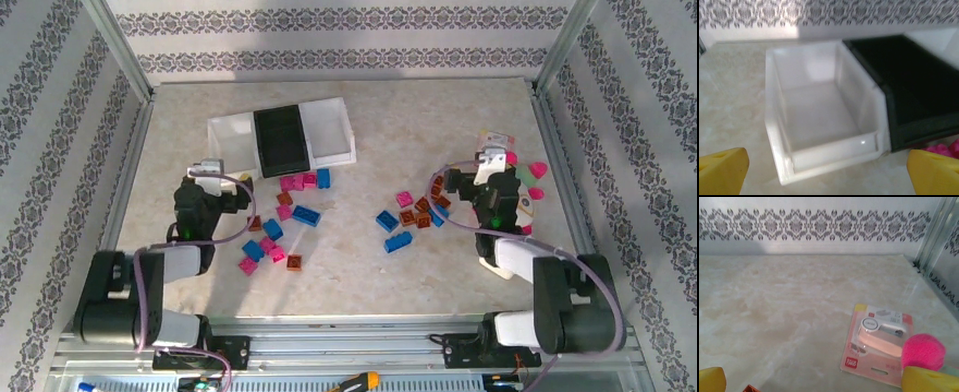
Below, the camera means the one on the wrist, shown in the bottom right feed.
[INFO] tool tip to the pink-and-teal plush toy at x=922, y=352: 132 millimetres.
